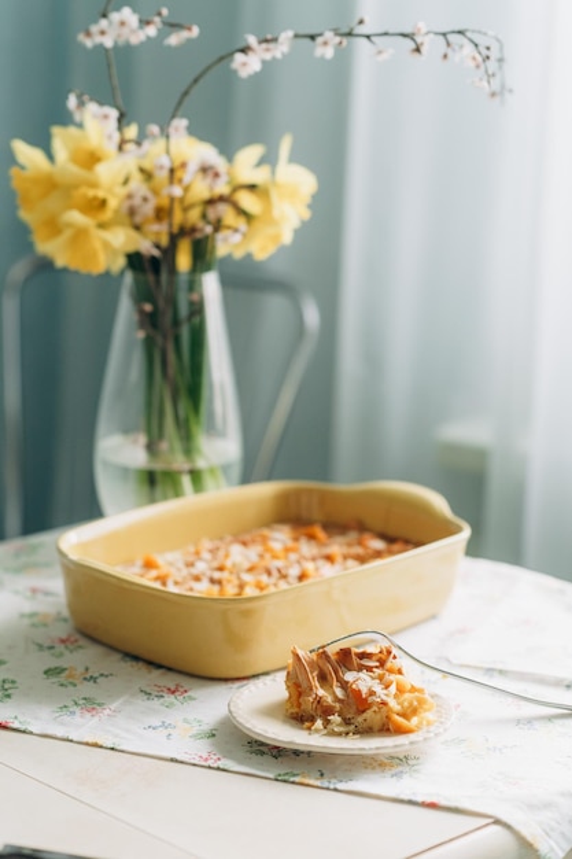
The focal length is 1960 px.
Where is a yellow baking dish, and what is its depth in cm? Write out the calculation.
Location: (264, 612)
Opposite edges: (66, 596), (465, 546)
Apparent size = sqrt((465 - 66)**2 + (596 - 546)**2) = 402 px
Actual size ~ 30.9 cm
Distance from the camera = focal length * actual size / apparent size = 1960 * 30.9 / 402 = 150.7 cm
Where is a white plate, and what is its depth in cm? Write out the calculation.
Location: (292, 736)
Opposite edges: (229, 711), (438, 736)
Apparent size = sqrt((438 - 229)**2 + (736 - 711)**2) = 210 px
Actual size ~ 14.3 cm
Distance from the camera = focal length * actual size / apparent size = 1960 * 14.3 / 210 = 133.5 cm
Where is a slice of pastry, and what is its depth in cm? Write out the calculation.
Location: (354, 692)
Opposite edges: (286, 679), (434, 705)
Apparent size = sqrt((434 - 286)**2 + (705 - 679)**2) = 150 px
Actual size ~ 10.3 cm
Distance from the camera = focal length * actual size / apparent size = 1960 * 10.3 / 150 = 134.6 cm
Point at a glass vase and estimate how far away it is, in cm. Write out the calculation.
Location: (166, 390)
Opposite edges: (158, 500), (177, 272)
Apparent size = sqrt((177 - 158)**2 + (500 - 272)**2) = 229 px
Actual size ~ 20.0 cm
Distance from the camera = focal length * actual size / apparent size = 1960 * 20.0 / 229 = 171.2 cm
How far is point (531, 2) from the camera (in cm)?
198.4
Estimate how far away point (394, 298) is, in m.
2.21
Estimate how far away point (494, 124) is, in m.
2.07
